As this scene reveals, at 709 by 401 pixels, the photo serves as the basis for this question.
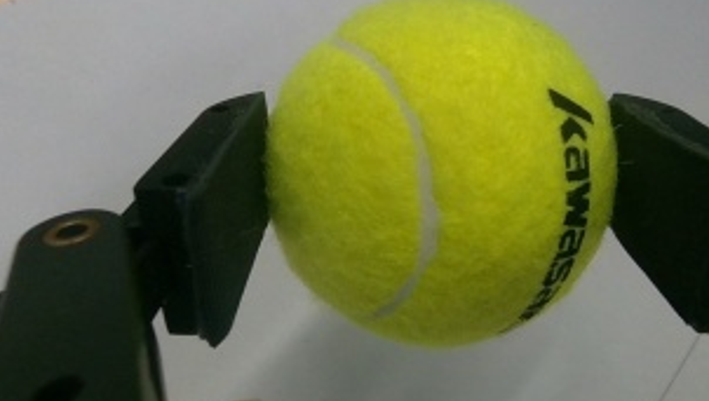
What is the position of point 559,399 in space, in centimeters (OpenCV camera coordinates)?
(6.9, 6.7, 16.9)

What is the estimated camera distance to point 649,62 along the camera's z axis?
0.235m

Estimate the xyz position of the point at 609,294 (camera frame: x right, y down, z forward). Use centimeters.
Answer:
(9.6, 3.5, 18.5)

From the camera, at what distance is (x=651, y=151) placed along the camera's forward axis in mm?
85

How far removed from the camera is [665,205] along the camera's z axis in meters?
0.083

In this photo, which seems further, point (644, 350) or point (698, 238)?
point (644, 350)

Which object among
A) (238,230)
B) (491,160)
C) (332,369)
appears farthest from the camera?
(332,369)

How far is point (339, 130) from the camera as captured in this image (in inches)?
2.78

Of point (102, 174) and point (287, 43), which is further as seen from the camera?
point (287, 43)

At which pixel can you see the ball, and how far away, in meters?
(440, 167), 0.064 meters

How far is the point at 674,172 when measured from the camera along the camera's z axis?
0.080 m

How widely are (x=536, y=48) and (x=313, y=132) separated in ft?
0.112

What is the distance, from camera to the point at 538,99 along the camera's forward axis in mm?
66

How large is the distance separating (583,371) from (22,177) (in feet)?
0.698

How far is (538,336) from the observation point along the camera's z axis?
0.177 m

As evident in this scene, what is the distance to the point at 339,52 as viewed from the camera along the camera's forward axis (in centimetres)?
7.3
